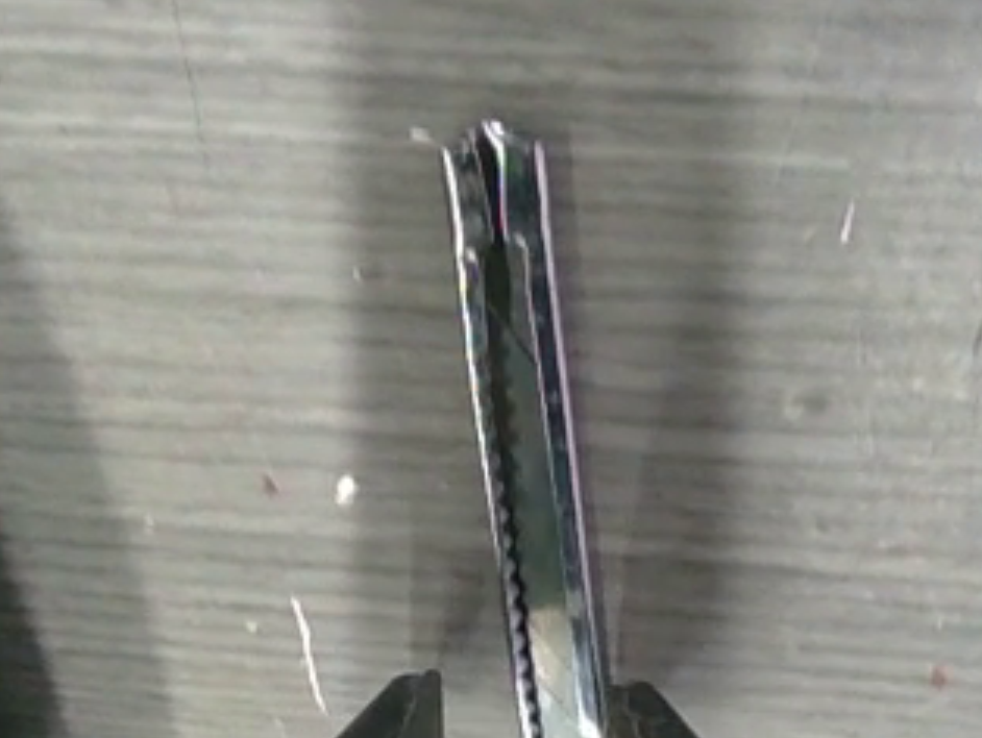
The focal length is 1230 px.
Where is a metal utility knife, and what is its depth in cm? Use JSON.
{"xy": [495, 167], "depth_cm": 12.2}
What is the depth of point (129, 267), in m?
0.132
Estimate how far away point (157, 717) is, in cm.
16.4
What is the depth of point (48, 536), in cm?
15.1
